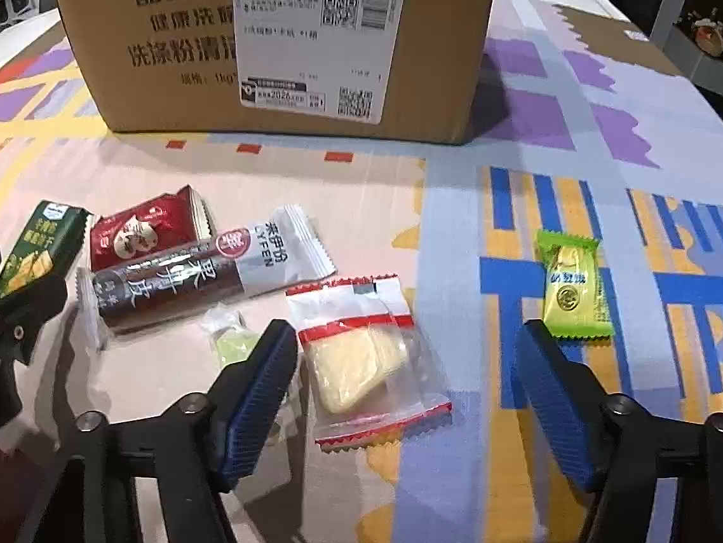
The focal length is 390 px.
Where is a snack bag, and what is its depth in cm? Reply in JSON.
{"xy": [377, 382], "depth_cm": 11.5}
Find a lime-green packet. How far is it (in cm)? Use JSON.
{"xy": [575, 310], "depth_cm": 13.7}
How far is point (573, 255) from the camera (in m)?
0.147
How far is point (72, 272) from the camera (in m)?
0.137
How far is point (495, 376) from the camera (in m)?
0.128
